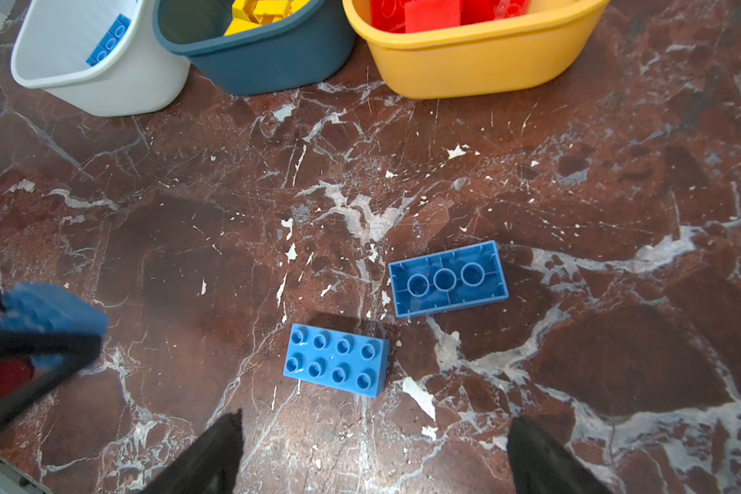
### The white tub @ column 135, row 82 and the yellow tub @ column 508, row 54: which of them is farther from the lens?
That would be the white tub.

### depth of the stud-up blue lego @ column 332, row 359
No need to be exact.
Roughly 19 cm.

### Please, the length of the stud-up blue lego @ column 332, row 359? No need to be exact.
It's about 7 cm long.

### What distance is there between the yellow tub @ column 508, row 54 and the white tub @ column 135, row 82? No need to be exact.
It's about 31 cm.

